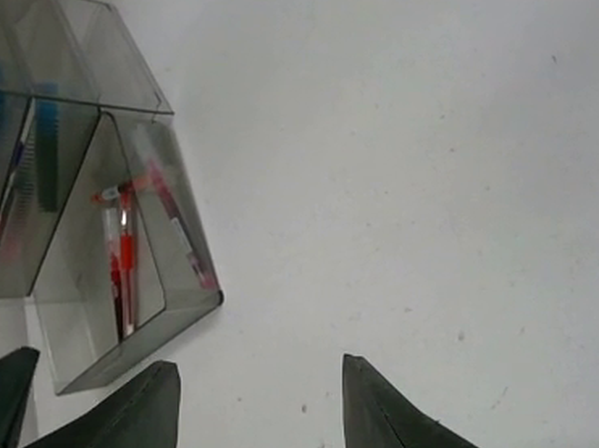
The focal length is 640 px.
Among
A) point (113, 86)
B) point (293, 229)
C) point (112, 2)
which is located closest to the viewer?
point (293, 229)

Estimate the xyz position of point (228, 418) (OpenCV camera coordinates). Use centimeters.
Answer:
(-5.2, 14.2, 45.3)

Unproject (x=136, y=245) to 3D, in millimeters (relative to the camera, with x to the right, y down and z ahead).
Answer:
(-144, 20, 560)

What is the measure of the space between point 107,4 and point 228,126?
9.16 inches

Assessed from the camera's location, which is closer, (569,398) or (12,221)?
(569,398)

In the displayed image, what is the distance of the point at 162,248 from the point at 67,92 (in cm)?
13.3

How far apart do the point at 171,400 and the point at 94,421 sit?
0.040m

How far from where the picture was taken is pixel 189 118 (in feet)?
1.631

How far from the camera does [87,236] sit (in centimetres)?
60.6

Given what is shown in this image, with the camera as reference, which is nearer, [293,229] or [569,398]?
[569,398]

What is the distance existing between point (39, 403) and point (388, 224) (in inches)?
23.59

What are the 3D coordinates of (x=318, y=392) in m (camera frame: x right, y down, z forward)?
(0.012, 0.103, 0.381)

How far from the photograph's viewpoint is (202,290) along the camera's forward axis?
0.452m

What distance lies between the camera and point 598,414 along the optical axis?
0.835ft

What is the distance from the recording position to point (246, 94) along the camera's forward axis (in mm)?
442

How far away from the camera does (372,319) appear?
35.0cm

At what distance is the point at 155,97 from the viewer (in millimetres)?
521

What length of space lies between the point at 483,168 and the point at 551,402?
109 millimetres

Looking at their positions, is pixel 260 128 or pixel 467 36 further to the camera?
pixel 260 128

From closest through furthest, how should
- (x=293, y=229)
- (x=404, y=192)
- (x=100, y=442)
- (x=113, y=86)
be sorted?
1. (x=100, y=442)
2. (x=404, y=192)
3. (x=293, y=229)
4. (x=113, y=86)

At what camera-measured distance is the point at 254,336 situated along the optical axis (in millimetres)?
430

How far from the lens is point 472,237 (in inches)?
11.93

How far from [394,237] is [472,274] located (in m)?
0.051
